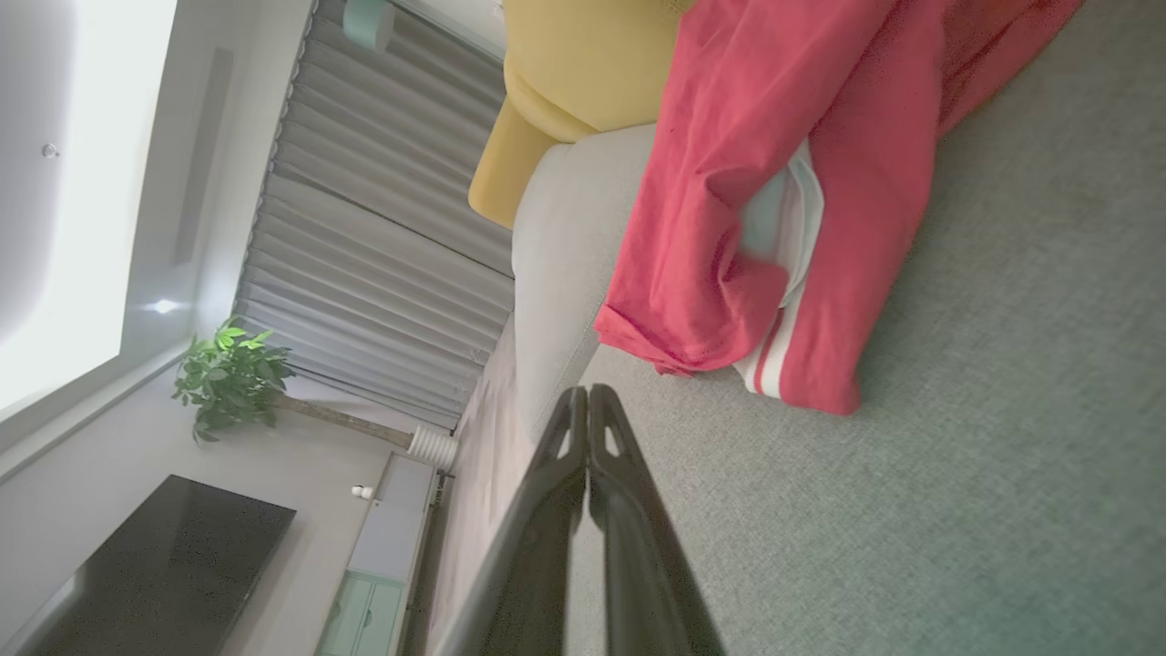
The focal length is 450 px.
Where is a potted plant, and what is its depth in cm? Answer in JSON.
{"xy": [232, 378], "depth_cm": 303.5}
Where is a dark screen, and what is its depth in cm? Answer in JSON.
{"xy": [156, 565], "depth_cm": 206.9}
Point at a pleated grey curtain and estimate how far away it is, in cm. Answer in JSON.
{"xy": [383, 228], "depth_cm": 360.8}
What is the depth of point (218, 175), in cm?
305.2
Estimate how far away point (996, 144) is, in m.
0.150
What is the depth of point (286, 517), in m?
2.651
